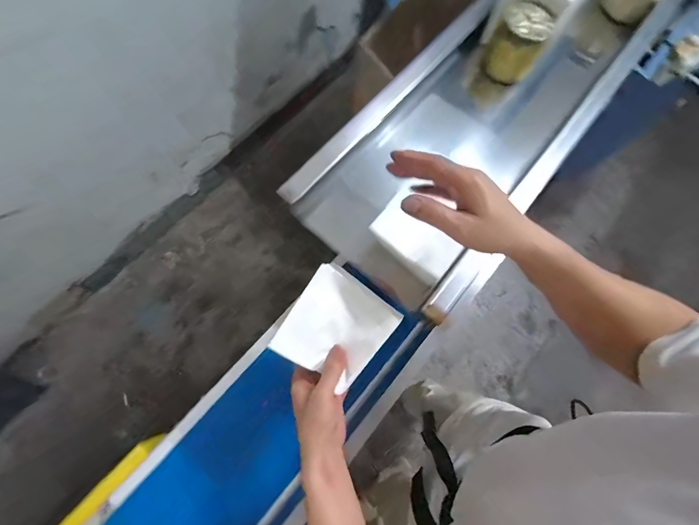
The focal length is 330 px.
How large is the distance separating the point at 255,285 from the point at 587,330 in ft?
4.914

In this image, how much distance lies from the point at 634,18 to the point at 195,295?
1.751m

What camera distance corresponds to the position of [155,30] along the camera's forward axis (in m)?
1.362

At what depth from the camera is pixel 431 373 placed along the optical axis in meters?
1.473

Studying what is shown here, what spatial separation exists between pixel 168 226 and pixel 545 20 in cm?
152.0

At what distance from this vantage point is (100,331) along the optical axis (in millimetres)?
1412

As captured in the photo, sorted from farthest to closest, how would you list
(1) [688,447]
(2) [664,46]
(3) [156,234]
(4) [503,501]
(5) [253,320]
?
(5) [253,320], (3) [156,234], (2) [664,46], (4) [503,501], (1) [688,447]

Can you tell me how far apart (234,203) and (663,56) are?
161.3 cm

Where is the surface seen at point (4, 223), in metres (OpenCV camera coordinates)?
(-1.204, -0.138, 1.159)

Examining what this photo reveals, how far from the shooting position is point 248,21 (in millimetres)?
1435

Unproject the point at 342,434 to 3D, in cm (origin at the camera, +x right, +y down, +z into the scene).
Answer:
(-0.9, 20.8, 40.4)

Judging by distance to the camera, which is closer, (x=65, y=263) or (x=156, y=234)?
(x=65, y=263)

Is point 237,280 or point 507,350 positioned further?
point 237,280

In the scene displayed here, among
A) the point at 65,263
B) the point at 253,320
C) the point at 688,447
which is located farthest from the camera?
the point at 253,320

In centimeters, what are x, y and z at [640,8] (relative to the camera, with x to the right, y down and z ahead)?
(62.2, -54.3, 71.0)

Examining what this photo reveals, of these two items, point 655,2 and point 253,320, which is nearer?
point 655,2

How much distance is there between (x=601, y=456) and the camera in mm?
270

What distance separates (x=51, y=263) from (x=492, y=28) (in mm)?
1605

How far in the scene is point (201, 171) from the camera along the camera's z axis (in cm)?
151.8

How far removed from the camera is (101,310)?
1.404 metres

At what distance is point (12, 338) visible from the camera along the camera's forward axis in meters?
1.144

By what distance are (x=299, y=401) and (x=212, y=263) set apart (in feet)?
4.414

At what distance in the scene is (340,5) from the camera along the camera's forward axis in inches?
60.37
